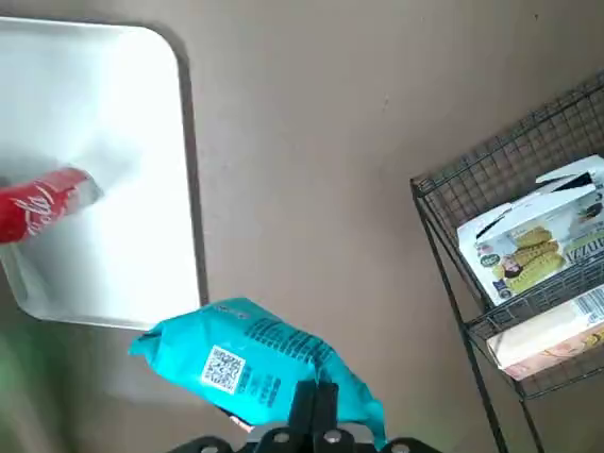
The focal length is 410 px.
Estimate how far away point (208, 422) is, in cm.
67.0
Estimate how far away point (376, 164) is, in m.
0.46
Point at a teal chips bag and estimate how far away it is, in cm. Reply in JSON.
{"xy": [256, 362], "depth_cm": 15.6}
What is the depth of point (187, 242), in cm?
52.9
